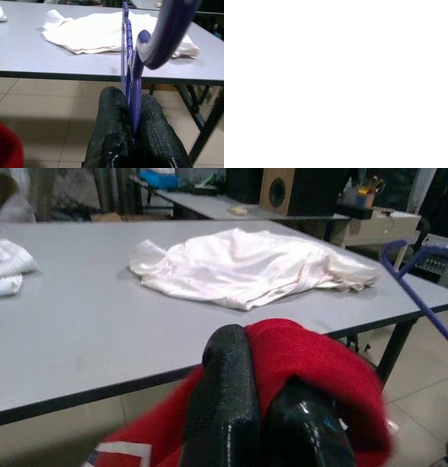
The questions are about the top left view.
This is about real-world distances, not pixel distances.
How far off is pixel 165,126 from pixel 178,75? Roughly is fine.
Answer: Straight line: 37 cm.
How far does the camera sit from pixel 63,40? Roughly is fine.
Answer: It's 49 cm away.
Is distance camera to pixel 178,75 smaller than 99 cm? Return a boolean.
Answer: true
